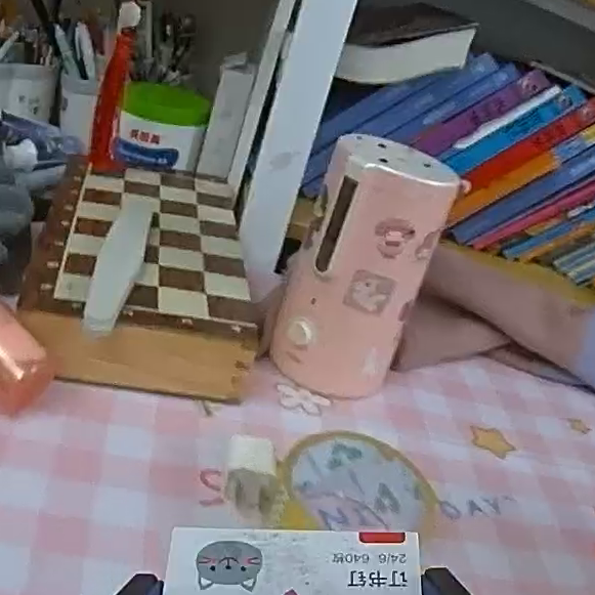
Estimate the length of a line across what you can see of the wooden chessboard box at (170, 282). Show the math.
True span ≈ 13.8 cm
Edges: (31, 263), (249, 293)
Span in the image = sqrt((249 - 31)^2 + (293 - 263)^2) = 220 px
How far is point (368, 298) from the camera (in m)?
0.46
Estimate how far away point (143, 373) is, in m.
0.44
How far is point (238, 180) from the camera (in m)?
0.63
